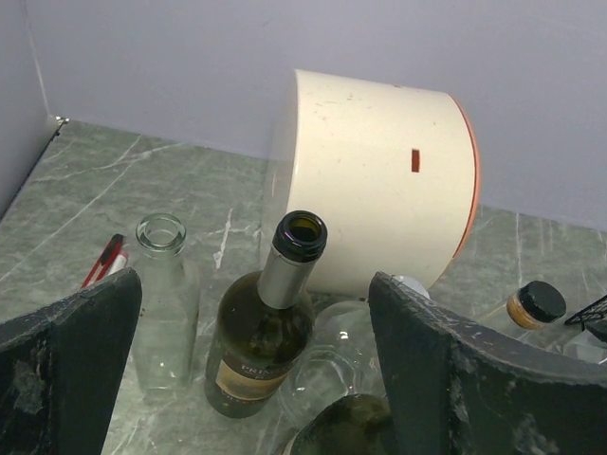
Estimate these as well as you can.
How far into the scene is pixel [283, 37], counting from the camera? 21 in
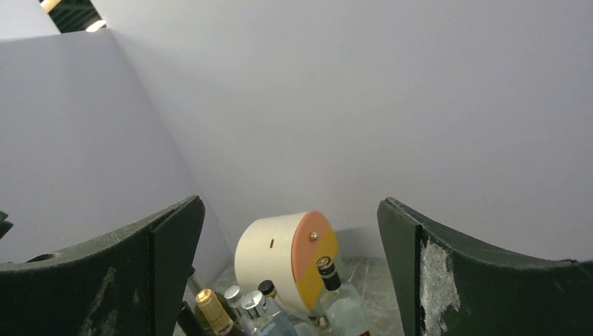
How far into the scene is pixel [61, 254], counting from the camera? 3 in
